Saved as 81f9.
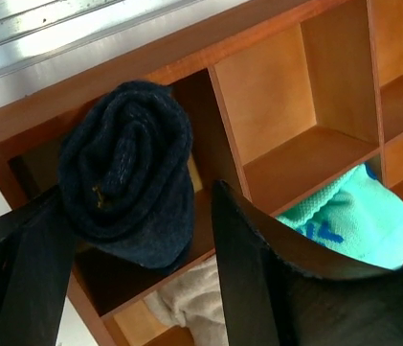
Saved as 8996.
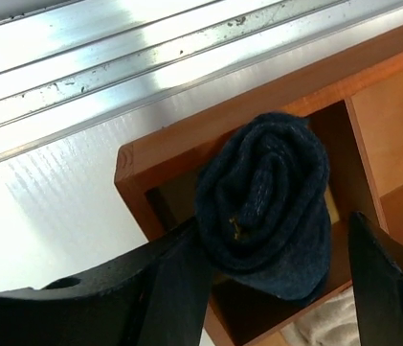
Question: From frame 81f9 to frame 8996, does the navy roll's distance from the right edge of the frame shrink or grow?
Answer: shrink

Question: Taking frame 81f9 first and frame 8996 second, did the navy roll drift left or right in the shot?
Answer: right

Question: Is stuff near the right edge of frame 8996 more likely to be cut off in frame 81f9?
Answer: no

